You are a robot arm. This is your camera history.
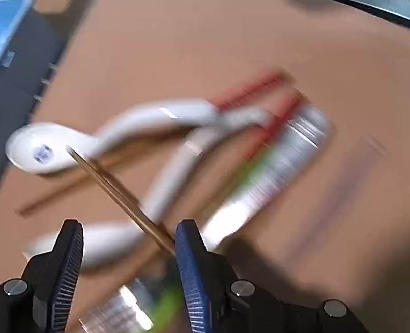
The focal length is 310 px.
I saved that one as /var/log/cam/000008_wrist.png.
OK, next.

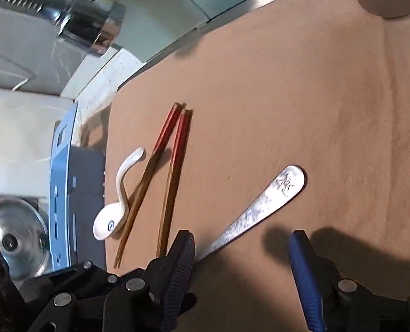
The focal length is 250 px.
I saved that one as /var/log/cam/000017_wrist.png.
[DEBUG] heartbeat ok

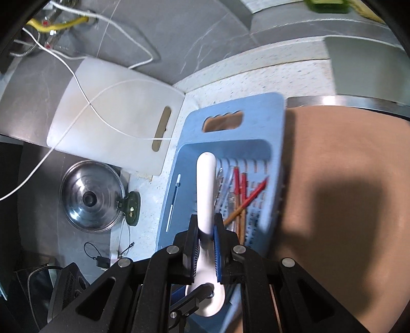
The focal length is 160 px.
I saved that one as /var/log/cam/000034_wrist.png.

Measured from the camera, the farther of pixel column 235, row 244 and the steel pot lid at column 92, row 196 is the steel pot lid at column 92, row 196.
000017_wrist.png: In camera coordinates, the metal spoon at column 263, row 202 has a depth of 14.7 centimeters.
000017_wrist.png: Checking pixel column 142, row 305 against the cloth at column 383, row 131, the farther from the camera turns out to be the cloth at column 383, row 131.
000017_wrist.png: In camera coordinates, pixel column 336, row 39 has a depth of 12.1 centimeters.
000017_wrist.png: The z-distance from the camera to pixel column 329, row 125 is 12.1 centimeters.
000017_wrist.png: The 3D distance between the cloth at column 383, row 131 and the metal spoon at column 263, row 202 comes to 7.9 centimeters.
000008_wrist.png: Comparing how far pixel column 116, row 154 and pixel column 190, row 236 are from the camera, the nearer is pixel column 190, row 236.
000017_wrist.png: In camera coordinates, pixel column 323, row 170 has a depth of 12.2 centimeters.
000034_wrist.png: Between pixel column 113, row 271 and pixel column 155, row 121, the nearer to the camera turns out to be pixel column 113, row 271.
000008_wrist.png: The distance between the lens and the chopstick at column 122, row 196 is 18.7 centimeters.
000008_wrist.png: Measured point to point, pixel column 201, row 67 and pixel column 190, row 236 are 12.0 centimeters apart.
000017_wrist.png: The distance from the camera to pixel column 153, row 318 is 6.7 centimeters.
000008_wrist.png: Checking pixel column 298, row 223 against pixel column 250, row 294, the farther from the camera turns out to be pixel column 298, row 223.
